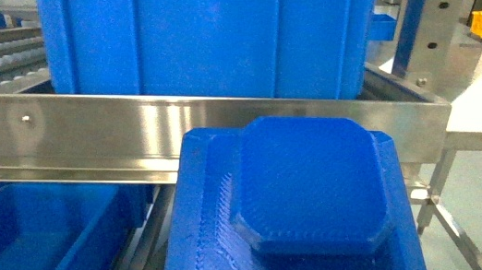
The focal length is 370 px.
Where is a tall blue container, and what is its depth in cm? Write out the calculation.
Location: (211, 9)
Opposite edges: (40, 12), (371, 12)
Apparent span = 371 - 40 = 331 px
True span ≈ 31.0 cm
Depth = focal length · true span / apparent span = 370 · 31.0 / 331 = 34.7 cm
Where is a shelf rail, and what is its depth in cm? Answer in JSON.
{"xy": [82, 134], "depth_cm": 37.8}
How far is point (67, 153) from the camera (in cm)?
39.0
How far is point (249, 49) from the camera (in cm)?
35.9
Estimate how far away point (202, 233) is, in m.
0.063
